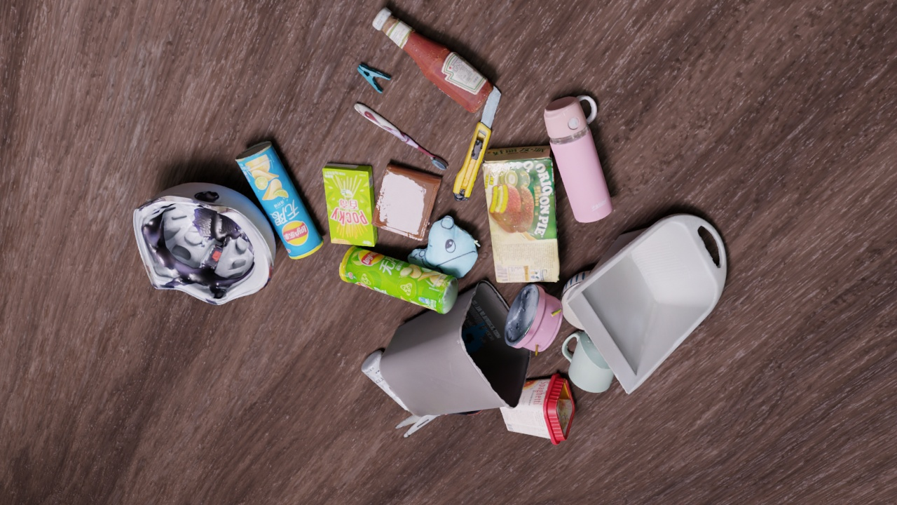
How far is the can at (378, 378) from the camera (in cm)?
137.2
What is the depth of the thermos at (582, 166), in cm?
103.0
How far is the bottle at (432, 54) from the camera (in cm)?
98.6
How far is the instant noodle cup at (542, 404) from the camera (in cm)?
131.1
